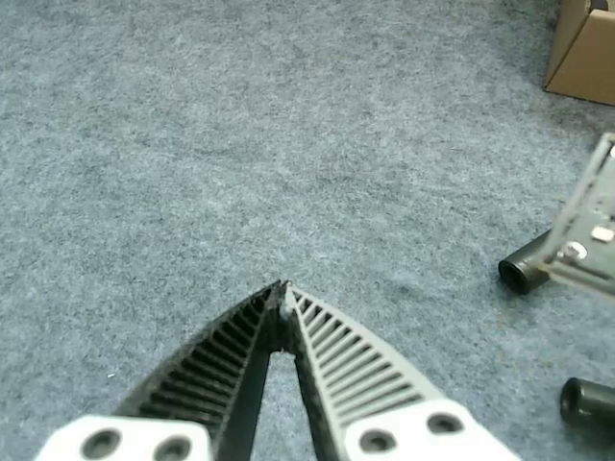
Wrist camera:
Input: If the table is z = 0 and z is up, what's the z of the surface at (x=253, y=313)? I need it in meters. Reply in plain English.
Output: Its height is 0.087 m.
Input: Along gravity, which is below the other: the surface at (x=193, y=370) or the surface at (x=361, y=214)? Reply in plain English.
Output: The surface at (x=361, y=214) is lower.
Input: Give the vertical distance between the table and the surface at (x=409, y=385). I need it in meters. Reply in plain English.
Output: Its height is 0.105 m.
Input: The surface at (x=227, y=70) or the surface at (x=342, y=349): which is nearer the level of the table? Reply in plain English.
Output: The surface at (x=227, y=70) is lower.
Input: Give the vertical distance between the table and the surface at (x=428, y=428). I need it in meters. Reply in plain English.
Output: Its height is 0.111 m.
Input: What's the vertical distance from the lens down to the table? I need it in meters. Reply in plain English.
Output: It's 0.199 m up.
